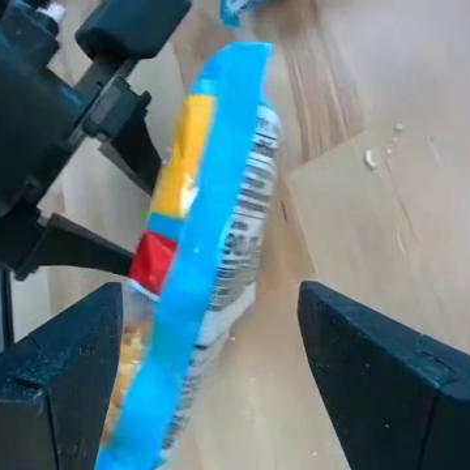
claw tip to the packet @ 196,260 distance ... 0.8 in
